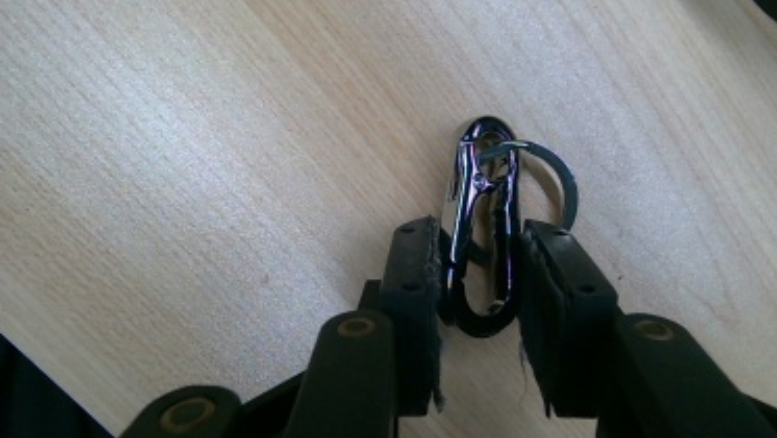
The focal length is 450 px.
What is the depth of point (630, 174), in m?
0.112
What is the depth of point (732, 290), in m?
0.117
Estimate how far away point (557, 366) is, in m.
0.075
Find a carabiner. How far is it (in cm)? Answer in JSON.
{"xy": [475, 184], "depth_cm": 9.0}
